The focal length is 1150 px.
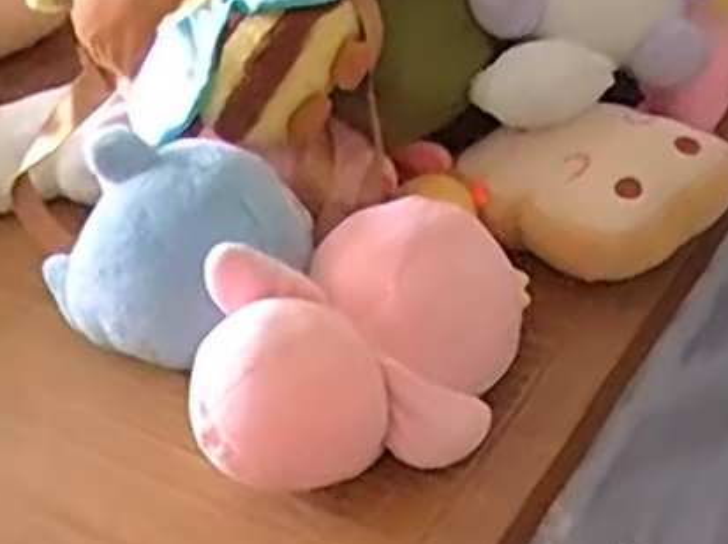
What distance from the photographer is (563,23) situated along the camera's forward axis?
0.822 meters

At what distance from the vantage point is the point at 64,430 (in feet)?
2.493

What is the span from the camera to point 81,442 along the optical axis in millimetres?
748

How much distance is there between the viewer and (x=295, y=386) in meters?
0.644

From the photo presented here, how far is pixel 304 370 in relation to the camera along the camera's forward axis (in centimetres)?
64.7

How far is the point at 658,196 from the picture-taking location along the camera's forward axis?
2.453 ft

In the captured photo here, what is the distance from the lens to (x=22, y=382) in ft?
2.633

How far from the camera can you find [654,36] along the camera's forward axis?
846mm

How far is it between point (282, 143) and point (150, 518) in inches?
10.26

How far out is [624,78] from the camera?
0.872 m

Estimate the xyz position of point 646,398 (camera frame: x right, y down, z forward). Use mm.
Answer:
(191, 86, 763)

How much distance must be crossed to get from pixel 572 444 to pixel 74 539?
0.992 ft

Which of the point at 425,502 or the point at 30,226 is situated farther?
the point at 30,226

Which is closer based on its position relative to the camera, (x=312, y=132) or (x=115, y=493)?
(x=115, y=493)

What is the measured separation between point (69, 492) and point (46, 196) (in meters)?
0.310

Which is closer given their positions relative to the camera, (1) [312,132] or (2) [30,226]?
(1) [312,132]

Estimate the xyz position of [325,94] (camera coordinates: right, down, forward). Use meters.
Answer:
(-0.025, -0.119, 0.775)

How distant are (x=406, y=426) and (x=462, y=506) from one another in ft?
0.191

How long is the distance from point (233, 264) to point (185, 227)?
0.051 m

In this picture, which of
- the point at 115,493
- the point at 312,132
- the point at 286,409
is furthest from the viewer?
the point at 312,132

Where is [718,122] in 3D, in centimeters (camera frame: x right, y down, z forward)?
(28.4, -12.0, 89.9)

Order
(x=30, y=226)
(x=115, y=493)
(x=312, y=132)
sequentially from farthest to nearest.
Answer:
(x=30, y=226)
(x=312, y=132)
(x=115, y=493)

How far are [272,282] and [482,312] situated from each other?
0.128 m
